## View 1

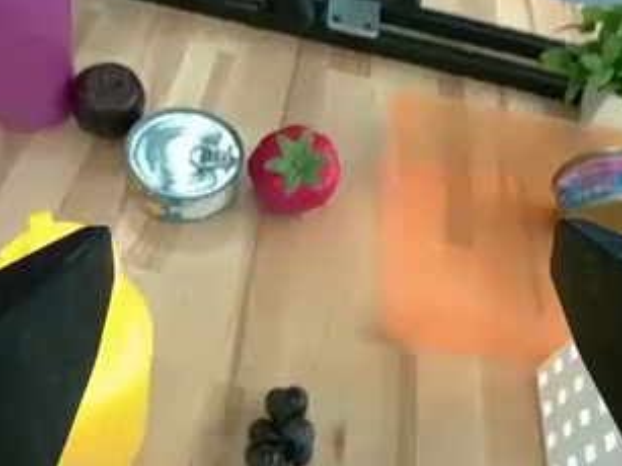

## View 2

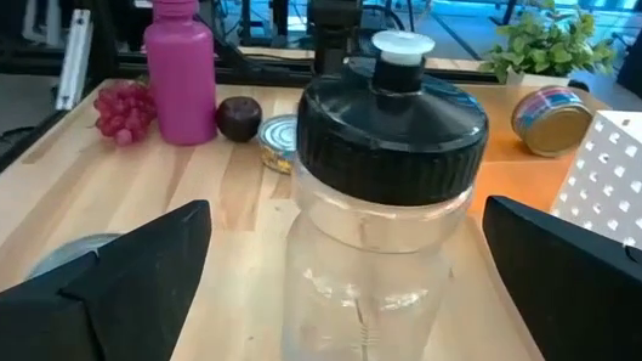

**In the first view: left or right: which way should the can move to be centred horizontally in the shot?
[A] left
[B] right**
[B] right

